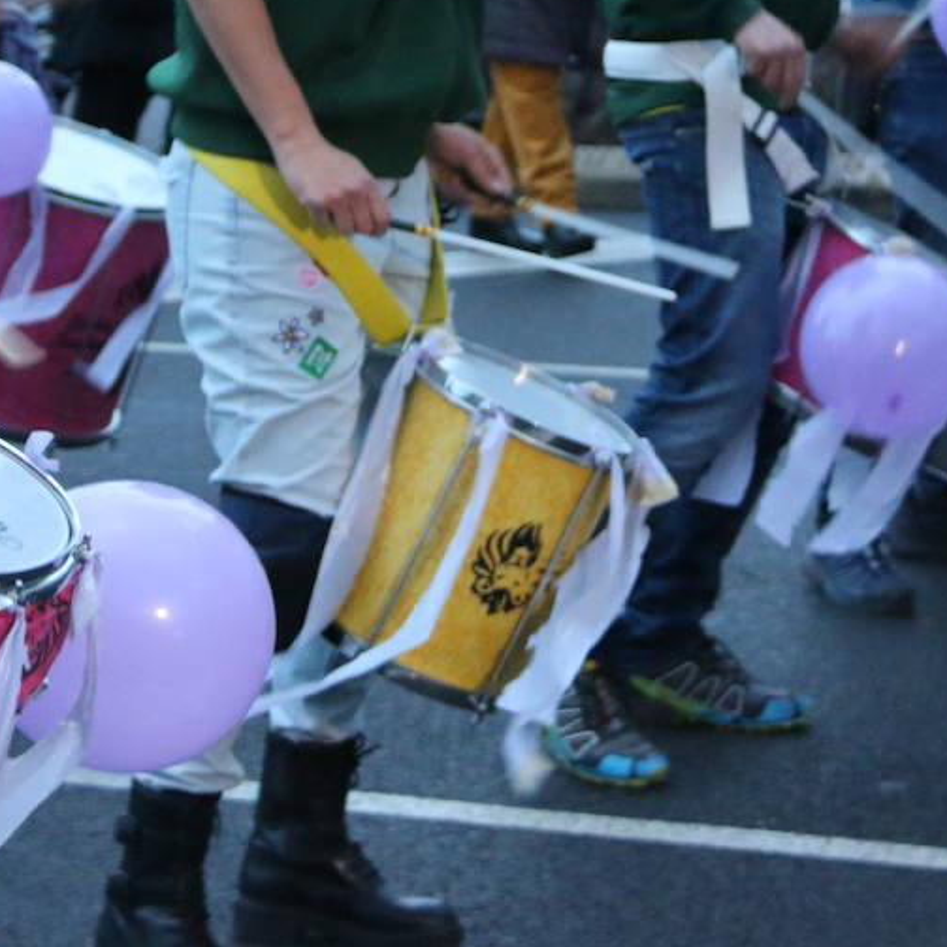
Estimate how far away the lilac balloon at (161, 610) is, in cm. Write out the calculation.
Edges: (145, 481), (145, 775)
True span: about 29.8 cm
Span in the image = 775 - 481 = 294 px
Focal length: about 2760 px
Distance from the camera = focal length * true span / span in the image = 2760 * 29.8 / 294 = 279.8 cm
